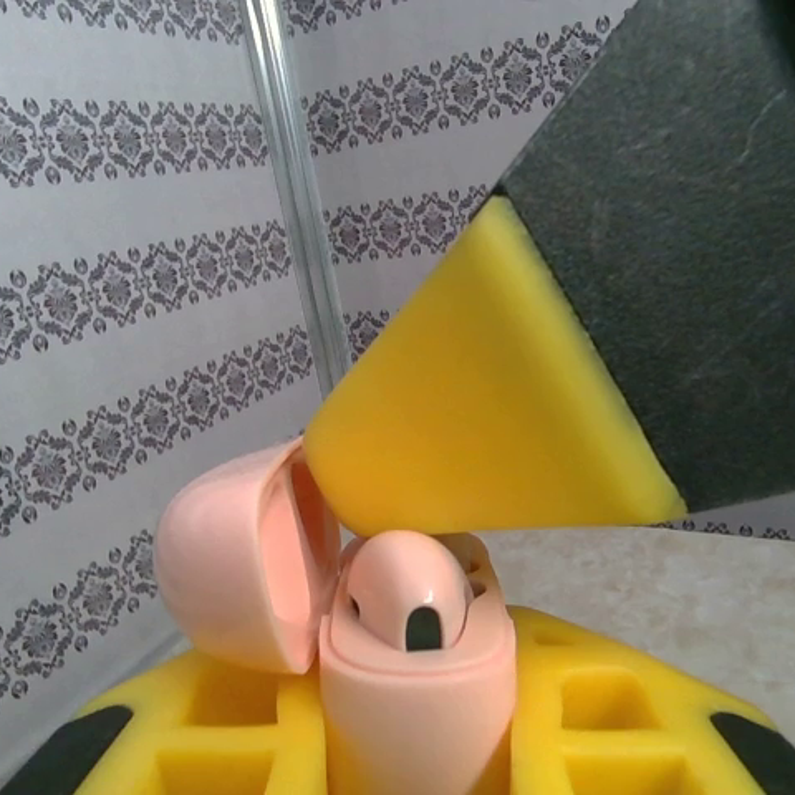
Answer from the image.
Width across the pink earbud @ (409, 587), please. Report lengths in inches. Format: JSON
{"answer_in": 0.5}
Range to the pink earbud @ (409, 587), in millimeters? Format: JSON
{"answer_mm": 64}
